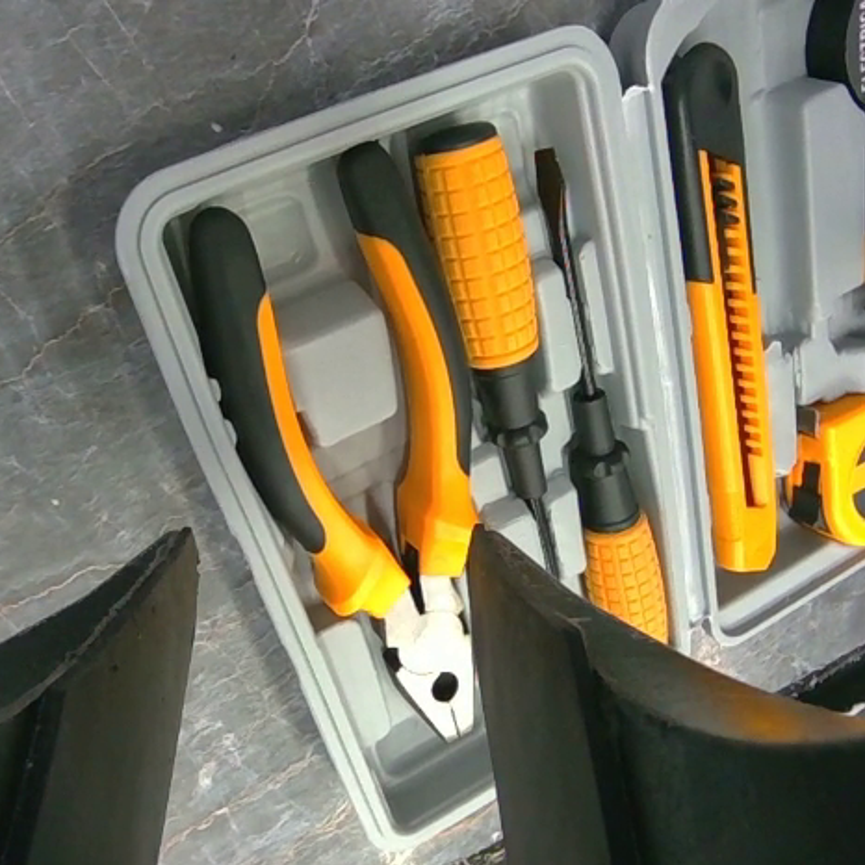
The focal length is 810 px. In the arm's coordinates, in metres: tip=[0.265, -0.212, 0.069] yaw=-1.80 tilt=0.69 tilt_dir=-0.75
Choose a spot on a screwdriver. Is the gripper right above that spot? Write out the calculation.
Screwdriver: at (464, 166)
Spot straight below the gripper: (276, 490)
Offset right in the image ≈ 0.045 m
Offset up in the image ≈ 0.070 m
Image right, in the arm's axes = (cos(yaw), sin(yaw)) = (cos(-1.80), sin(-1.80)) = (-0.227, -0.974)
Image up, in the arm's axes = (-sin(yaw), cos(yaw)) = (0.974, -0.227)
Move = offset right · image right + offset up · image up = 0.045 · (-0.227, -0.974) + 0.070 · (0.974, -0.227) = (0.058, -0.060) m
Target = tip + move = (0.265, -0.212) + (0.058, -0.060) = (0.323, -0.272) m
Distance to move = √(0.058² + (-0.060)²) = 0.083 m
Lined up (within 0.02 m)? 0.083 ≥ 0.02, so no
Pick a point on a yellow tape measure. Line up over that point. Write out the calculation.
Yellow tape measure: at (864, 483)
Spot straight below the gripper: (276, 490)
Offset right in the image ≈ 0.203 m
Offset up in the image ≈ -0.026 m
Image right, in the arm's axes = (cos(yaw), sin(yaw)) = (cos(-1.80), sin(-1.80)) = (-0.227, -0.974)
Image up, in the arm's axes = (-sin(yaw), cos(yaw)) = (0.974, -0.227)
Move = offset right · image right + offset up · image up = 0.203 · (-0.227, -0.974) + (-0.026) · (0.974, -0.227) = (-0.071, -0.192) m
Target = tip + move = (0.265, -0.212) + (-0.071, -0.192) = (0.194, -0.404) m
Distance to move = √((-0.071)² + (-0.192)²) = 0.205 m
Lined up already (within 0.02 m)? 0.205 ≥ 0.02, so no
